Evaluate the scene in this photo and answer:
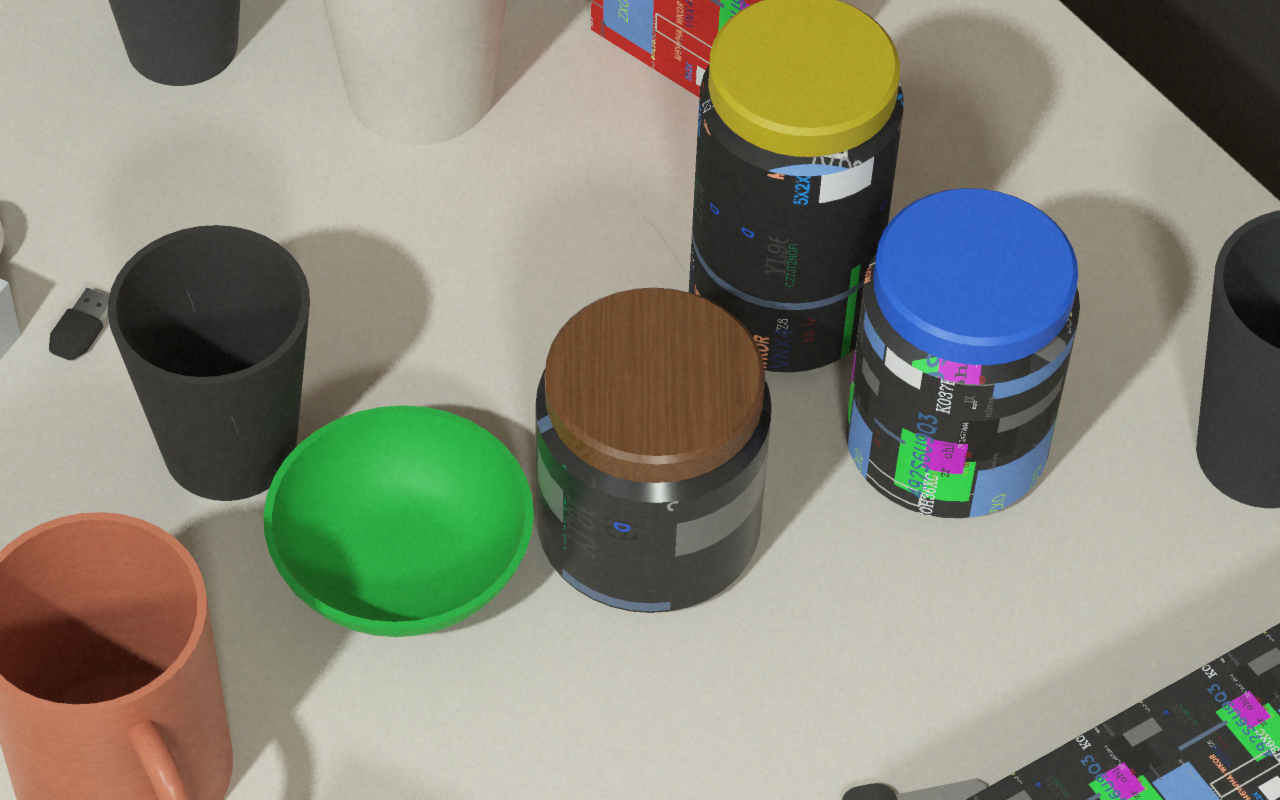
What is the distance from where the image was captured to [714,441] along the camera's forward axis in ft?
3.432

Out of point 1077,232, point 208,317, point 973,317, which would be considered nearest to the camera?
point 973,317

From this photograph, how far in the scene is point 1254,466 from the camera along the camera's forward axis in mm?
1129

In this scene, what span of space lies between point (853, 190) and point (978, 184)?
0.156 m

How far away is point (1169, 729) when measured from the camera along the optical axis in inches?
41.33

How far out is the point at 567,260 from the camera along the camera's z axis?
1214 mm

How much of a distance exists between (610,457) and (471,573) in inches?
3.99

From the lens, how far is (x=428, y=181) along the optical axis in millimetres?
1236

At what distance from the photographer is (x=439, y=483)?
114.0cm

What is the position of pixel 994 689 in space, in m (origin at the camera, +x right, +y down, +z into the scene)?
(0.126, 0.103, 1.103)

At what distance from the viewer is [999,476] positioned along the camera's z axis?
1.122 m

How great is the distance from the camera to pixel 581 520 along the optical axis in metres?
1.079

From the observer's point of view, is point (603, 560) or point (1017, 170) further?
point (1017, 170)

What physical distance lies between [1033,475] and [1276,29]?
41.1cm

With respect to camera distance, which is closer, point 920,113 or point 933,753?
point 933,753

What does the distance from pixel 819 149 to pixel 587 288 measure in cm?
15.9

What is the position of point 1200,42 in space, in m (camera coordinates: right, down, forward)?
(0.275, -0.175, 1.519)

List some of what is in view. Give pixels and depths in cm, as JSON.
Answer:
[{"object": "jar", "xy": [962, 352], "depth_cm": 106.3}]
